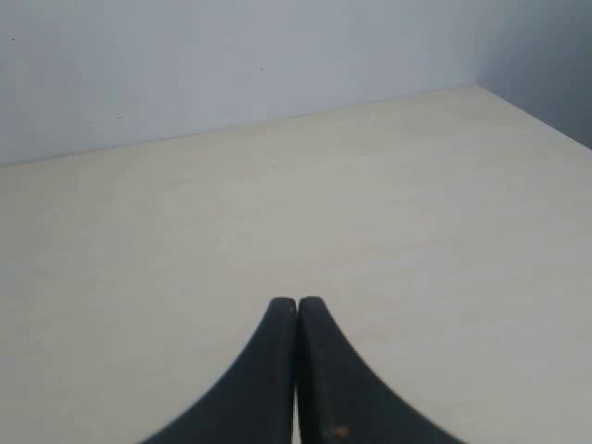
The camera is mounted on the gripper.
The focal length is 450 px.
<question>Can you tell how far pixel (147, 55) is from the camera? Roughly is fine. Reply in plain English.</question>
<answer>Pixel (147, 55) appears at a camera distance of 58 cm.</answer>
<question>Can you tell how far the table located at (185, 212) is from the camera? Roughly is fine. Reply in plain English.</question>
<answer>The table located at (185, 212) appears at a camera distance of 49 cm.</answer>
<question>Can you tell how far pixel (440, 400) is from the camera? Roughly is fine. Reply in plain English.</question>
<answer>Pixel (440, 400) appears at a camera distance of 29 cm.</answer>
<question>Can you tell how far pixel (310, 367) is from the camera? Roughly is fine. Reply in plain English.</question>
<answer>Pixel (310, 367) appears at a camera distance of 9 cm.</answer>
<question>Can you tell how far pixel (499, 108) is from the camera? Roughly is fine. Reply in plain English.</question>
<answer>Pixel (499, 108) appears at a camera distance of 63 cm.</answer>
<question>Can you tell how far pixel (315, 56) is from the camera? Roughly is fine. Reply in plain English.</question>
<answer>Pixel (315, 56) appears at a camera distance of 62 cm.</answer>
